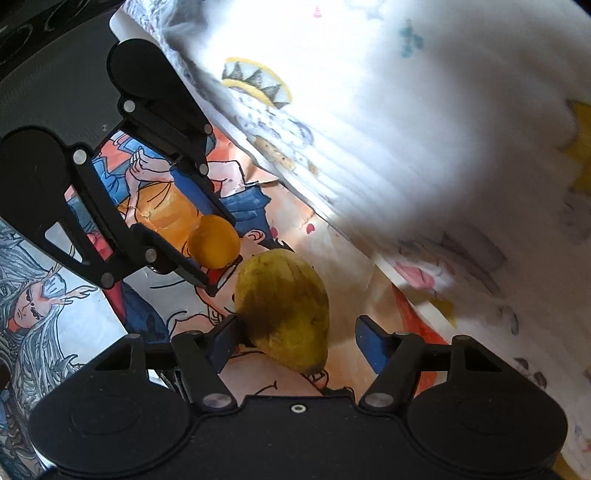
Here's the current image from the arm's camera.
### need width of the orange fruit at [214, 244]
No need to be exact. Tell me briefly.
Maybe 3 cm.

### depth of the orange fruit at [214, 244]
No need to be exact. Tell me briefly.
16 cm.

